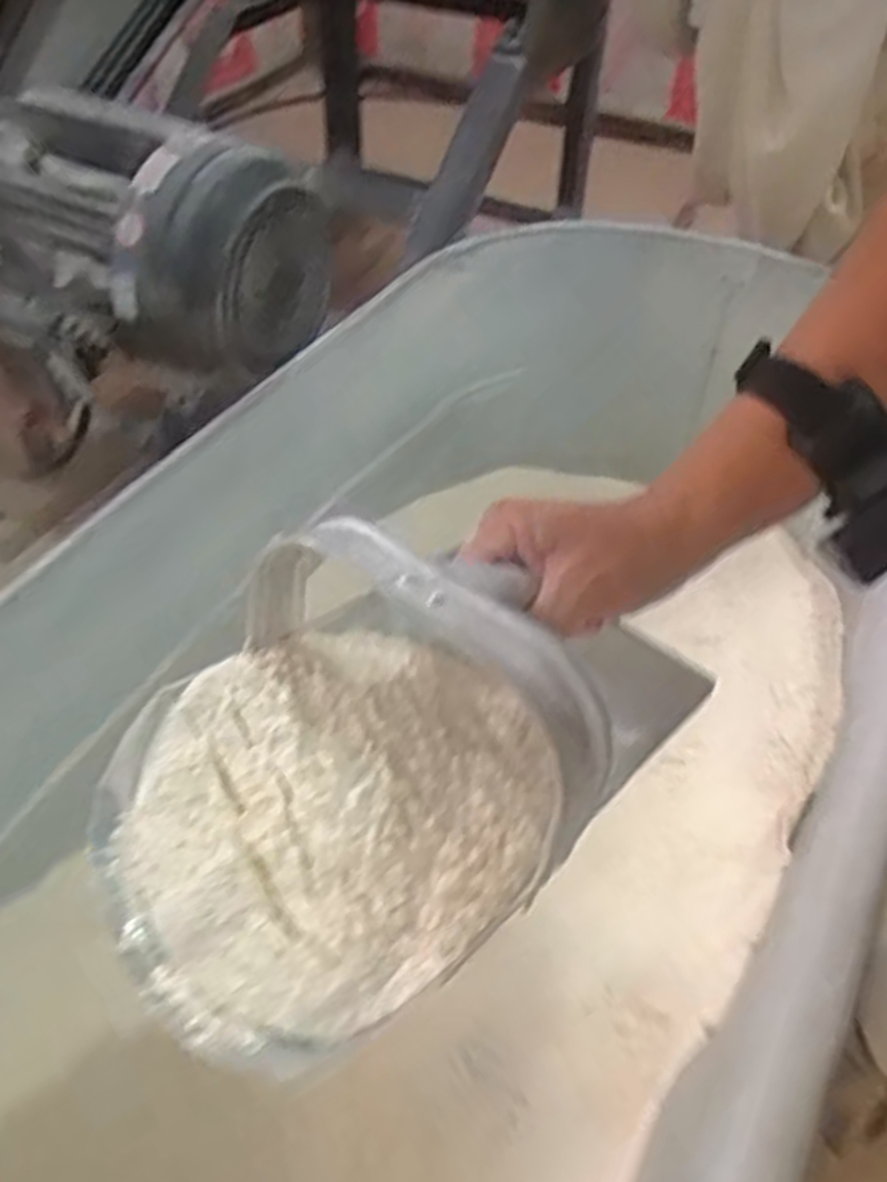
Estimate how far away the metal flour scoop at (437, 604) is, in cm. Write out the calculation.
Edges: (524, 574), (148, 998)
Actual size ≈ 22.4 cm
Size in pixels = √((524 - 148)² + (998 - 574)²) = 567 px
Focal length ≈ 930 px
Distance = focal length × actual size / size in pixels = 930 × 22.4 / 567 = 36.7 cm
